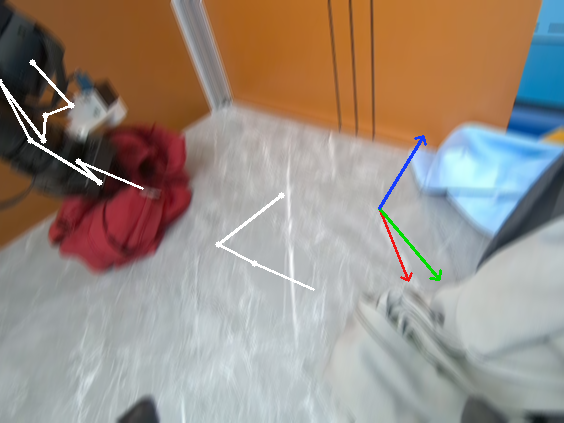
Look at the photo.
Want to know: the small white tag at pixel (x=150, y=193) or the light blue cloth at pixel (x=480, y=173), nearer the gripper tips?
light blue cloth
